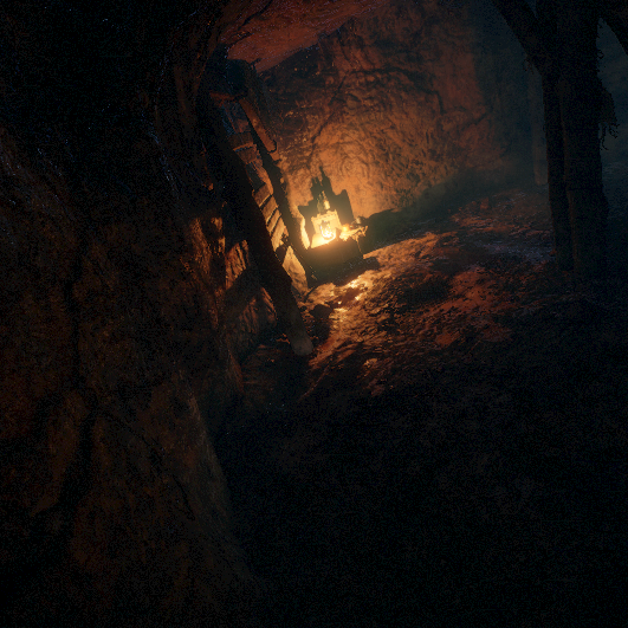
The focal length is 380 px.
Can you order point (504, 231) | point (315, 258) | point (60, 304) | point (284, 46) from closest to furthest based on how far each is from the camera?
point (60, 304) → point (284, 46) → point (504, 231) → point (315, 258)

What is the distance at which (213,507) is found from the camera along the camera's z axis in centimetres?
359

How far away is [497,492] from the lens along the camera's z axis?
318 cm

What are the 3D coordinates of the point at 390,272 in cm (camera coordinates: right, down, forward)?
(143, -79, 717)

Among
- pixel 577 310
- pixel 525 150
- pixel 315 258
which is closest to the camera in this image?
pixel 577 310

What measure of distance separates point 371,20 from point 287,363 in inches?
279

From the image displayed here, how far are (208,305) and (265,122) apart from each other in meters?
4.85

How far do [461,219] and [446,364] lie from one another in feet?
17.7

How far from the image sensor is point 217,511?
11.9 ft

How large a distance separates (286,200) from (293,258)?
1.24 meters

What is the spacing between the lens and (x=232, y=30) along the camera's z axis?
5.07 metres

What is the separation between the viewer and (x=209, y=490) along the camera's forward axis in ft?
12.2

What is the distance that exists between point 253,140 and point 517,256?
17.3 ft

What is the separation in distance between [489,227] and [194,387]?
262 inches

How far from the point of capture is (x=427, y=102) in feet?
28.3

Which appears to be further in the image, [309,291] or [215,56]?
[309,291]

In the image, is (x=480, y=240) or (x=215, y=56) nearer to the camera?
(x=215, y=56)

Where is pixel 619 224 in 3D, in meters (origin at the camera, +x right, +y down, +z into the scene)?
(4.76, -1.42, 6.09)

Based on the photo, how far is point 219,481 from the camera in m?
4.04

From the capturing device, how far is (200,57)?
13.2 ft

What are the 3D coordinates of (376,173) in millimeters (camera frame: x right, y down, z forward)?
(1542, -3517, 9332)

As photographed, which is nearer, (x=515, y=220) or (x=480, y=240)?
(x=480, y=240)

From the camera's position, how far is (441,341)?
203 inches
